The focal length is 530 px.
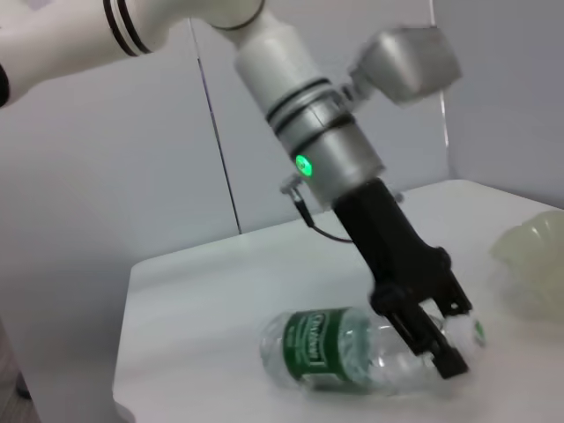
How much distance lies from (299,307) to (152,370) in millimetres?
173

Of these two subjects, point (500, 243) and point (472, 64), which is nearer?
point (500, 243)

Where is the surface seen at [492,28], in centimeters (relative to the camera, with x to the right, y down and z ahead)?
(30.2, -27.2, 79.6)

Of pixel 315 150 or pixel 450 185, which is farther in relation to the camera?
pixel 450 185

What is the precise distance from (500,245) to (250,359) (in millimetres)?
271

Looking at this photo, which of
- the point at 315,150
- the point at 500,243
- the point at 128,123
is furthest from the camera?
the point at 128,123

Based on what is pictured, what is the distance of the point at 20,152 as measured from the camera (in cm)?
81.5

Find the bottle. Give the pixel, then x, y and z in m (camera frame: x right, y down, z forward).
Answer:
(336, 349), at (0.037, 0.106, 0.416)

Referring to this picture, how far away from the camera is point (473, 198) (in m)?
0.852

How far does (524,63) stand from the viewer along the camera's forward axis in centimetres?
75.3

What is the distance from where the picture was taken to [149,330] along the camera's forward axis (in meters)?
0.638

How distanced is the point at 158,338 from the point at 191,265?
0.220 metres

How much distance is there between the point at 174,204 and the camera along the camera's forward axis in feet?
2.938

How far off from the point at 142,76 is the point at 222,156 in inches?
6.95

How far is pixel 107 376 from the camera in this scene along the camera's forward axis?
0.953m

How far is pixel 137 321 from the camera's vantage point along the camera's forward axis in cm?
66.8

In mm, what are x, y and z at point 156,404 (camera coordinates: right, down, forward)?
(-119, 173, 485)

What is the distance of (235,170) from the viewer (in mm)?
907
